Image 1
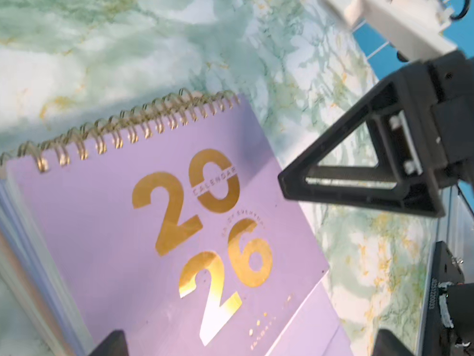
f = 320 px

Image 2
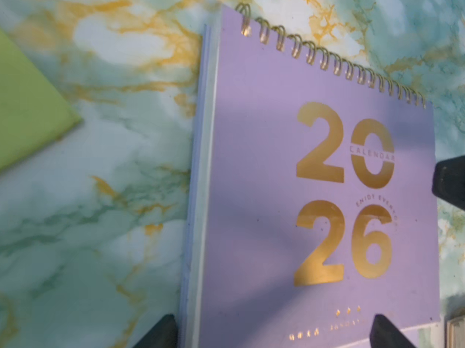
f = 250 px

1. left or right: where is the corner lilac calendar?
Right
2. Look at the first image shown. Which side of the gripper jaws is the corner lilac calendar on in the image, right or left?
Left
